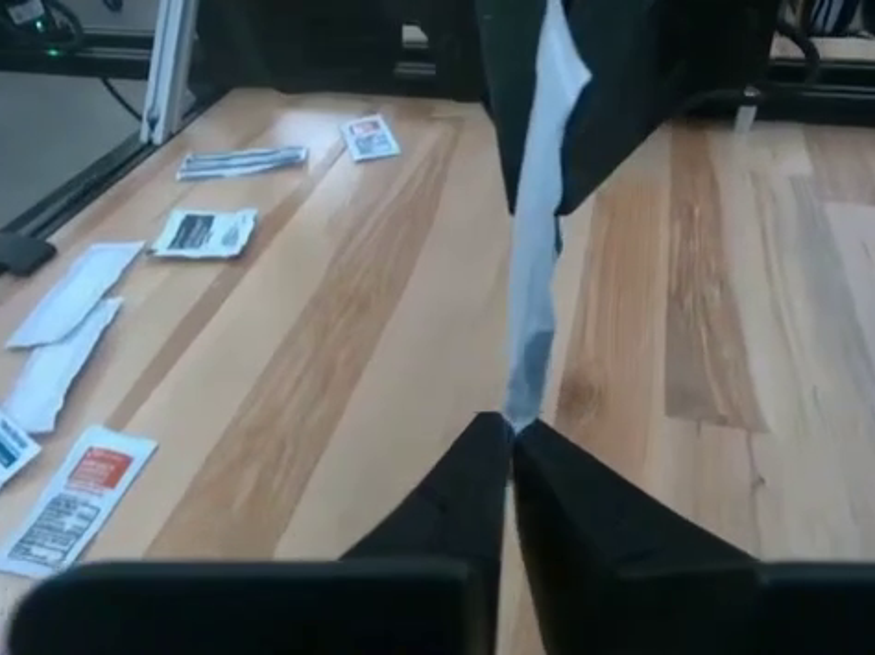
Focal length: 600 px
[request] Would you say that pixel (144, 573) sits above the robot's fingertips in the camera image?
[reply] no
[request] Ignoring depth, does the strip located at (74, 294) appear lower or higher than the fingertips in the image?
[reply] higher
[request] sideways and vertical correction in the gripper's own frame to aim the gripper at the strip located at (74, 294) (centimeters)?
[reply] 21.2 cm to the left and 3.8 cm down
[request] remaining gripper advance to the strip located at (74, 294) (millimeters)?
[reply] 209 mm
